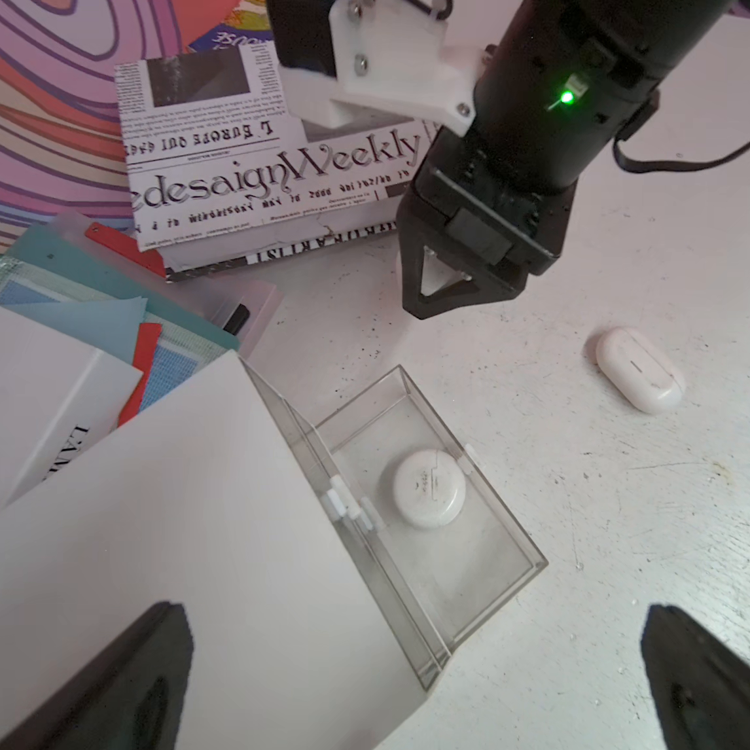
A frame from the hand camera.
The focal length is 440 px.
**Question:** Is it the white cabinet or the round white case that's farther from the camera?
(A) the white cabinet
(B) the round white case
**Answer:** (B) the round white case

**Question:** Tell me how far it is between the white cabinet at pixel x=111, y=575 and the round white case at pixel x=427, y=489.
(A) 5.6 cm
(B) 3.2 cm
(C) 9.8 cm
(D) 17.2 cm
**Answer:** (D) 17.2 cm

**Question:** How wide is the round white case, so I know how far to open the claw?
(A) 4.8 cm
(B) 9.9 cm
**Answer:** (A) 4.8 cm

